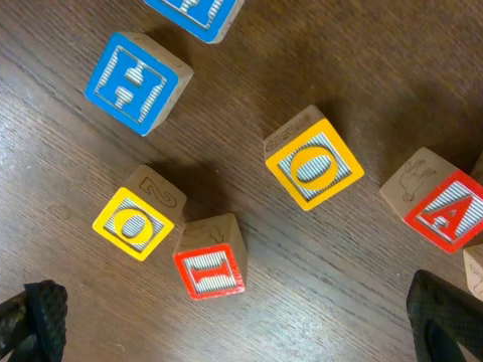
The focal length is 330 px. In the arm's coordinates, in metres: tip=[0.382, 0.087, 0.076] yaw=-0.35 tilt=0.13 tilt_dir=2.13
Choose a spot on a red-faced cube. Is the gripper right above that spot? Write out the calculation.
Red-faced cube: at (209, 255)
Going straight down, the gripper lands at: (242, 187)
Gap right in the image ≈ -0.013 m
Gap up in the image ≈ -0.024 m
Image right, in the arm's axes = (cos(yaw), sin(yaw)) = (cos(-0.35), sin(-0.35)) = (0.939, -0.343)
Image up, in the arm's axes = (-sin(yaw), cos(yaw)) = (0.343, 0.939)
Move = gap right × image right + gap up × image up = -0.013 × (0.939, -0.343) + (-0.024) × (0.343, 0.939) = (-0.020, -0.018) m
Target = tip + move = (0.382, 0.087) + (-0.020, -0.018) = (0.362, 0.069) m
Length of the move = √((-0.020)² + (-0.018)²) = 0.027 m
Lined up (within 0.02 m)? 0.027 ≥ 0.02, so no
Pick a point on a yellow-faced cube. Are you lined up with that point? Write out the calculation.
Yellow-faced cube: at (312, 164)
Going straight down, the gripper lands at: (242, 187)
Gap right in the image ≈ 0.030 m
Gap up in the image ≈ 0.025 m
Image right, in the arm's axes = (cos(yaw), sin(yaw)) = (cos(-0.35), sin(-0.35)) = (0.939, -0.343)
Image up, in the arm's axes = (-sin(yaw), cos(yaw)) = (0.343, 0.939)
Move = gap right × image right + gap up × image up = 0.030 × (0.939, -0.343) + 0.025 × (0.343, 0.939) = (0.037, 0.013) m
Target = tip + move = (0.382, 0.087) + (0.037, 0.013) = (0.419, 0.100) m
Length of the move = √(0.037² + 0.013²) = 0.039 m
Lined up (within 0.02 m)? 0.039 ≥ 0.02, so no
